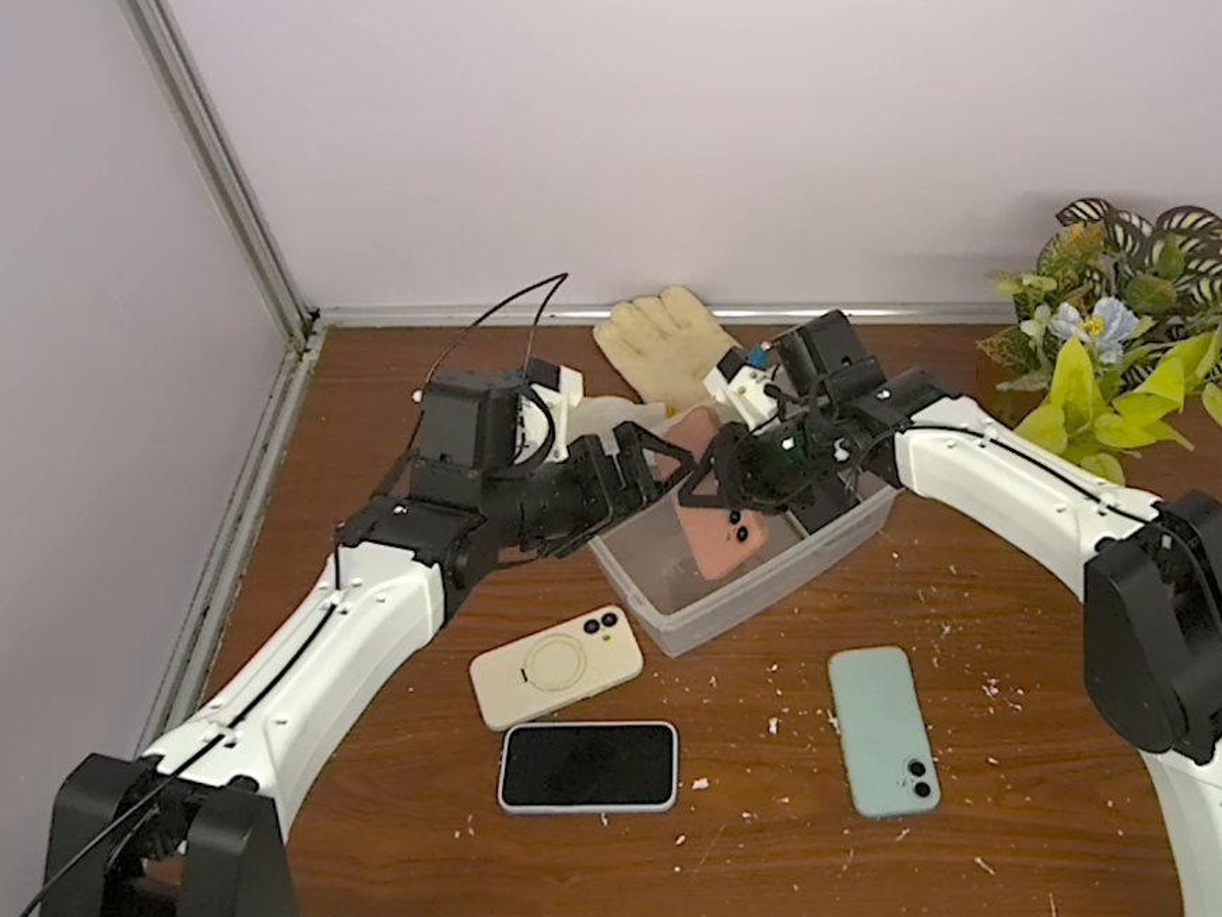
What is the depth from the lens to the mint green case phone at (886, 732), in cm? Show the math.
Actual size ≈ 14.8 cm
Edge pixels: (871, 649), (902, 815)
Size in pixels = √((902 − 871)² + (815 − 649)²) = 169 px
Focal length ≈ 1010 px
Distance = focal length × actual size ÷ size in pixels = 1010 × 14.8 ÷ 169 = 88.4 cm
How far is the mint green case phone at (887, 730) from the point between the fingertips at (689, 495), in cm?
27.3
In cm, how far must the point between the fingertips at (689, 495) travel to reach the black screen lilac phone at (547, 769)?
27.1
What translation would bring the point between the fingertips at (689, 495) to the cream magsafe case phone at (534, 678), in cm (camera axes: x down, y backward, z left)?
16.9, -0.6, 14.3
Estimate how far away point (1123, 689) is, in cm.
57.3
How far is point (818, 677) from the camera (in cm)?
93.7
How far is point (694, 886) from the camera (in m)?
0.828
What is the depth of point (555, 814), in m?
0.854
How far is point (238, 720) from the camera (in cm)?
47.4
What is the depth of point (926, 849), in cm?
84.5
